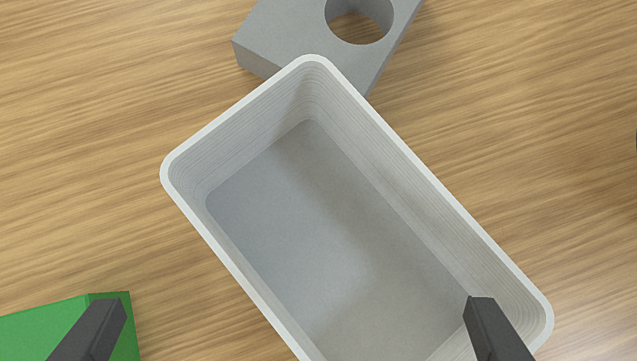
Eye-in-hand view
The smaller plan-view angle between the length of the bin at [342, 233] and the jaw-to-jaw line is 50°.
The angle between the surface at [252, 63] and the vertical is 0°.
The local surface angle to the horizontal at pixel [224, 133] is 90°.
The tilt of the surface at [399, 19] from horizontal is 0°.
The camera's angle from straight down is 13°.
